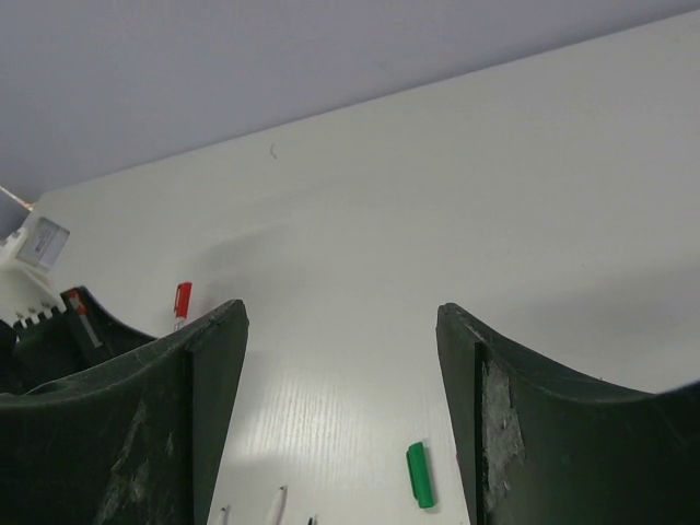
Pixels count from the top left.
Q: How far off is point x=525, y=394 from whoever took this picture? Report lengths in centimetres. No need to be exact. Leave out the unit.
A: 7
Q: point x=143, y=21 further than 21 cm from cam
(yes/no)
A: yes
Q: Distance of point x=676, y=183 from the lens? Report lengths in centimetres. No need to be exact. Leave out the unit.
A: 37
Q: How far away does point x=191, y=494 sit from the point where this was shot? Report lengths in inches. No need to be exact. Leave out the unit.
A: 4
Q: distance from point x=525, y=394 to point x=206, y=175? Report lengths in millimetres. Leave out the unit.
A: 624
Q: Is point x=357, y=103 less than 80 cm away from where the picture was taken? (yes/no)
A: yes
